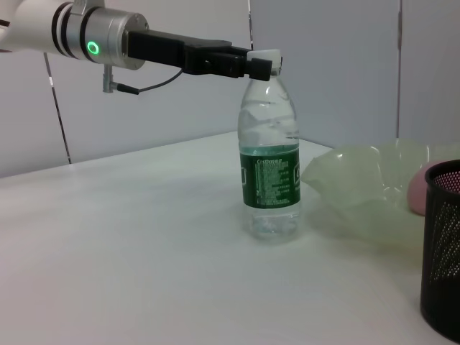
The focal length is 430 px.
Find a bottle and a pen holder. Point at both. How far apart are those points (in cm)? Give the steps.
Bottle: pixel (267, 123), depth ~ 41.0 cm
Pen holder: pixel (440, 305), depth ~ 29.0 cm
Gap in the image plane ~ 17.0 cm
Depth gap = 41.0 - 29.0 = 12.0 cm
Distance = sqrt(gap in the image plane**2 + depth gap**2) = sqrt(17.0**2 + 12.0**2) = 20.8 cm
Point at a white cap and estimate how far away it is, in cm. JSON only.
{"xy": [274, 54], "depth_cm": 40.6}
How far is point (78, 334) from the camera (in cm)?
33.3
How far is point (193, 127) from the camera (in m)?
0.907
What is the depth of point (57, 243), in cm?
48.8
